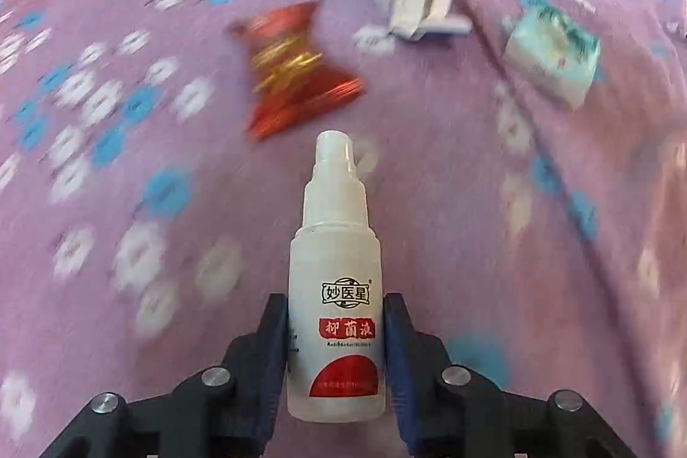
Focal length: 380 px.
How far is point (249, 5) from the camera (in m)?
0.20
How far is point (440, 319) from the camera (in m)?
0.13
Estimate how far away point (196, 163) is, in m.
0.15
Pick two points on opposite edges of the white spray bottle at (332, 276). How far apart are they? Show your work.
True size ≈ 2.8 cm
Opposite edges: (289, 276), (381, 276)
Apparent size = 381 − 289 = 92 px
